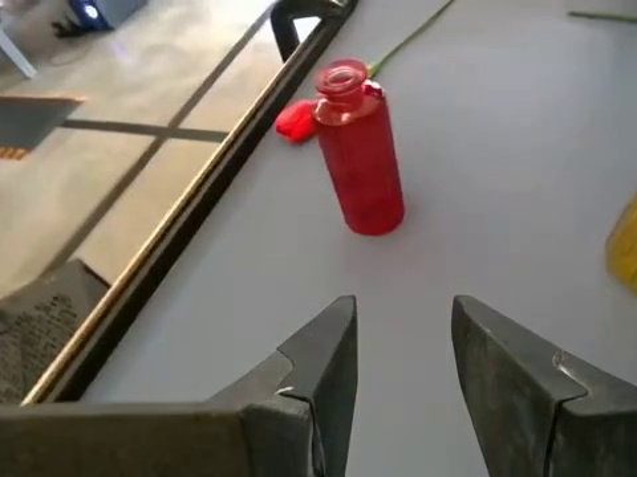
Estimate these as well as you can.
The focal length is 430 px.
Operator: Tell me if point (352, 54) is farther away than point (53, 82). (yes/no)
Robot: No
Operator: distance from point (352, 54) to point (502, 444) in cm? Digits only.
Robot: 53
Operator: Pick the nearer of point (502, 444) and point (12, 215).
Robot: point (502, 444)
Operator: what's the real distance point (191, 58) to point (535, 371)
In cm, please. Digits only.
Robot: 279
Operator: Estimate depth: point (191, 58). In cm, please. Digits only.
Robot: 254
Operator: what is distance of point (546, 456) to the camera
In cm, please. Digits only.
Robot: 6
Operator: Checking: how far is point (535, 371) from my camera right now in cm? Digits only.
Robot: 6
